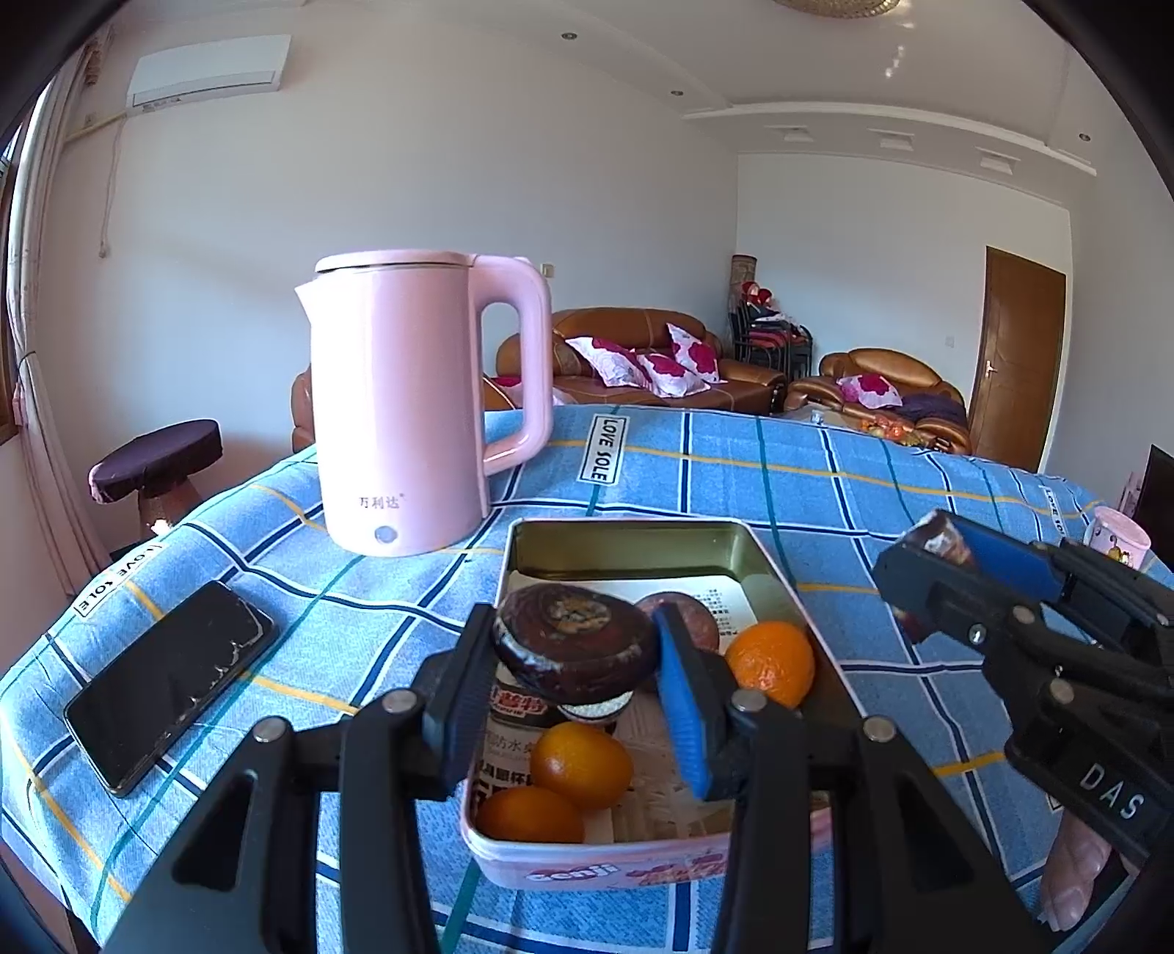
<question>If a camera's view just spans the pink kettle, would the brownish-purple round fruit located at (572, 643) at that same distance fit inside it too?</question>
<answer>Yes</answer>
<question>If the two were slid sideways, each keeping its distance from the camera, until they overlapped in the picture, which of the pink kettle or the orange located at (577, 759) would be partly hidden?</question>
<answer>The pink kettle</answer>
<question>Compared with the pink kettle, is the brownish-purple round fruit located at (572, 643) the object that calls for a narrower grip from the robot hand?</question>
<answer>Yes</answer>
